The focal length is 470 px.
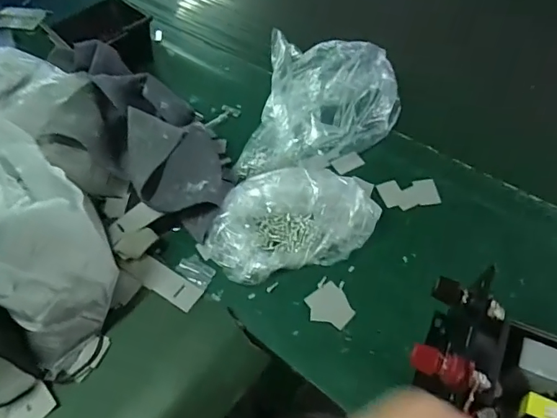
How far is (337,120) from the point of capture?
50.4cm

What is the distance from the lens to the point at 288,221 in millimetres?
479

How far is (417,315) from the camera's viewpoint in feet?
1.33

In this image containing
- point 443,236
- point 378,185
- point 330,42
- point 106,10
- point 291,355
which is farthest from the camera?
point 106,10

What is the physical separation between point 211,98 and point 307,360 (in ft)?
1.25

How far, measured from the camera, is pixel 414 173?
1.696ft

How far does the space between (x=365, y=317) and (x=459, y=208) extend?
15.8 centimetres

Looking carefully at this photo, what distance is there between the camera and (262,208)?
476 millimetres

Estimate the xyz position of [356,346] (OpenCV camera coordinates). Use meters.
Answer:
(0.067, 0.118, 0.405)

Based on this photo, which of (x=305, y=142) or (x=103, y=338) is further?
(x=305, y=142)

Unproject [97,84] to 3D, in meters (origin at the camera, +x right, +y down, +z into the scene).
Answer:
(-0.208, -0.144, 0.544)

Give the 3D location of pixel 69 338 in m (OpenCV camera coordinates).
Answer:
(-0.177, 0.109, 0.399)

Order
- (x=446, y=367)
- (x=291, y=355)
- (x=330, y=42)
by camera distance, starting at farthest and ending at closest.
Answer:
(x=330, y=42), (x=291, y=355), (x=446, y=367)

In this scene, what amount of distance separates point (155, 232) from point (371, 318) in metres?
0.23

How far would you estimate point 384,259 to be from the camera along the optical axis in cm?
45.1

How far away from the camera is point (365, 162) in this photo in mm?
531

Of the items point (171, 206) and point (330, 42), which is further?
point (330, 42)

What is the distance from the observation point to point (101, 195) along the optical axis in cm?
50.6

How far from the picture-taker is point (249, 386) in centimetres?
40.1

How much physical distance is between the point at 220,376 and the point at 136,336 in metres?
0.08

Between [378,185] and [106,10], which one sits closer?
[378,185]

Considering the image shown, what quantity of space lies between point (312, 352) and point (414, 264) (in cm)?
12.6

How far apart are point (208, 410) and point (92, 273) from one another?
0.511ft
